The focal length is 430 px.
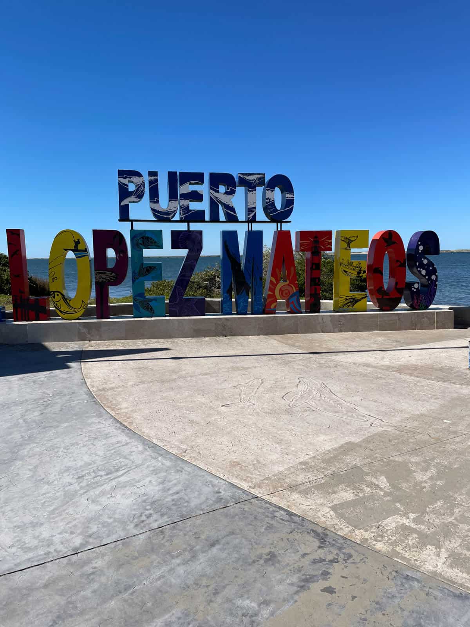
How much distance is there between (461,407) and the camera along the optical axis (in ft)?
20.6

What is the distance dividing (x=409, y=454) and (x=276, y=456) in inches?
57.4

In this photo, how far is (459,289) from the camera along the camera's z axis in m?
62.1

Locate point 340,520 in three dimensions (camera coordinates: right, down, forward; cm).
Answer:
(86, 169, 350)

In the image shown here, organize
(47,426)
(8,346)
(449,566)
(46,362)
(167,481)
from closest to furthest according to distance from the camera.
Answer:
(449,566)
(167,481)
(47,426)
(46,362)
(8,346)

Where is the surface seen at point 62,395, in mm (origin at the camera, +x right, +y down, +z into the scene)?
(-2773, 1322, 6934)

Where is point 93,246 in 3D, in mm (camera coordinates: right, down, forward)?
(-3988, -1886, 12156)

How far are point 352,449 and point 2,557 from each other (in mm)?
3518

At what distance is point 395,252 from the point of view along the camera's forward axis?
1379 cm

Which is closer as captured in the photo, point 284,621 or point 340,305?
point 284,621

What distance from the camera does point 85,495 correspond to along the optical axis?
12.8 ft

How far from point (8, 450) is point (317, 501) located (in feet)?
11.4

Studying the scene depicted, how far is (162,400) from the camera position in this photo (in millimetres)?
6785

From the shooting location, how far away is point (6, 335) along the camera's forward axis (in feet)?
38.2

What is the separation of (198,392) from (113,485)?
322cm

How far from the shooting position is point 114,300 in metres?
24.8

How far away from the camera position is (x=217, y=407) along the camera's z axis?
6426 millimetres

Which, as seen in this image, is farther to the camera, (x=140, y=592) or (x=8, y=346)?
(x=8, y=346)

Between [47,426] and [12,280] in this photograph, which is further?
[12,280]

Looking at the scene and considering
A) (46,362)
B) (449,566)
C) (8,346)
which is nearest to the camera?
(449,566)

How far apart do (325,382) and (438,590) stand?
16.4ft

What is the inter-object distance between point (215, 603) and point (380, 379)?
19.6 feet

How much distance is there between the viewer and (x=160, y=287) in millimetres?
25203
